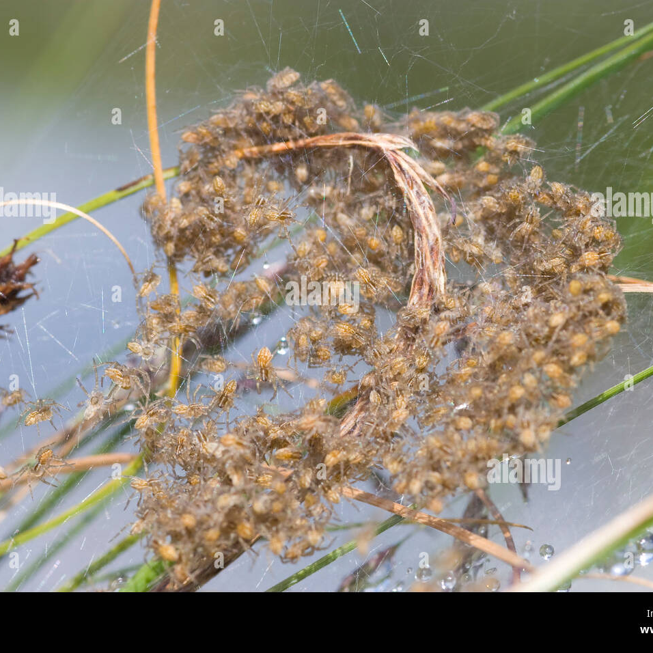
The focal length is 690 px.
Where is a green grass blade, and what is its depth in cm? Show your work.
Pixel: (331, 556)
Edges: (266, 590), (413, 507)
Apparent span = sqrt((413 - 266)**2 + (590 - 507)**2) = 169 px
True span ~ 1.8 cm
Depth = focal length * true span / apparent span = 690 * 1.8 / 169 = 7.3 cm
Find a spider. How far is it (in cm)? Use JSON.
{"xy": [42, 467], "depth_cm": 8.0}
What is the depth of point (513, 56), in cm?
8.9
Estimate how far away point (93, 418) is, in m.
0.082
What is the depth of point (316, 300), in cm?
7.9
